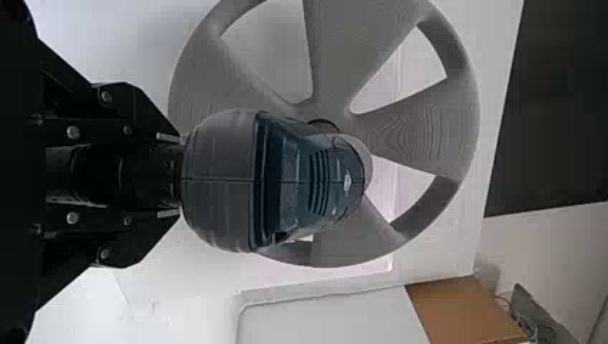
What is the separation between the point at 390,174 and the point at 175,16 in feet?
1.01

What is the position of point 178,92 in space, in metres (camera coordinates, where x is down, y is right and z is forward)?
(-0.072, -0.109, 0.270)

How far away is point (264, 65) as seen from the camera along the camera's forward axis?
0.34 metres

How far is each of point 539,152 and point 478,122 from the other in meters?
1.18

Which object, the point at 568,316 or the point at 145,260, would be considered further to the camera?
the point at 568,316

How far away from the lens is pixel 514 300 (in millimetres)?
1395

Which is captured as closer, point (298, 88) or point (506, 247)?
point (298, 88)

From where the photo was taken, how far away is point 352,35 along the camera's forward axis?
245mm

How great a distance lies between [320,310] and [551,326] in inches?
36.97

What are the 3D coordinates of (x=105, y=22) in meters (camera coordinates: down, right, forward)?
(-0.152, -0.198, 0.307)

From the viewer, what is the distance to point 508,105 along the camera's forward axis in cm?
106.5

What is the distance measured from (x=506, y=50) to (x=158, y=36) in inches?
40.37

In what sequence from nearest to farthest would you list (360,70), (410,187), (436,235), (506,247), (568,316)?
(360,70), (410,187), (436,235), (506,247), (568,316)

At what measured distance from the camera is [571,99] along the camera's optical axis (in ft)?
3.61

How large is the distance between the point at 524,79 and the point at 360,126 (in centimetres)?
104.7

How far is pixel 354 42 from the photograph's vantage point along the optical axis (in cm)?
24.7

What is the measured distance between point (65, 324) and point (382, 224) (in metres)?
0.36

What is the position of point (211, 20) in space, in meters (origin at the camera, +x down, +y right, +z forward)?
(-0.126, -0.075, 0.253)

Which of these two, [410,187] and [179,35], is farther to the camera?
[410,187]

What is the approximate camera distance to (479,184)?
1140mm

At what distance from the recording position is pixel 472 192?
115.2cm

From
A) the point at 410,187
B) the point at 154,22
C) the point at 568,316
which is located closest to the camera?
the point at 154,22

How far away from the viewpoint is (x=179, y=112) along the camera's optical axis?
273mm
